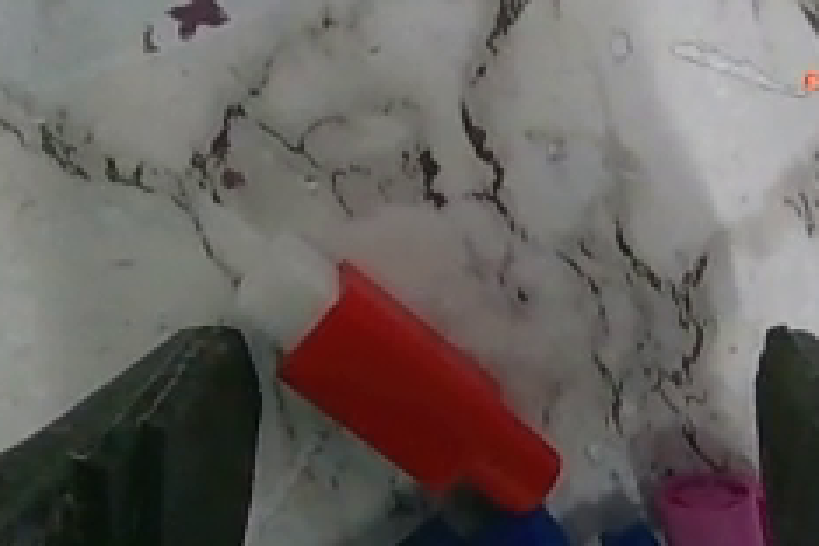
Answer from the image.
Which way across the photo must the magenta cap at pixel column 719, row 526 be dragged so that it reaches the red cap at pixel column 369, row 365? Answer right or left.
Left

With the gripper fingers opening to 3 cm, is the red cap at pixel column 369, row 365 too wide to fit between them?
No

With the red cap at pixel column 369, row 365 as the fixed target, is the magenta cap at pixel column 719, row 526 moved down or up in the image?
Up

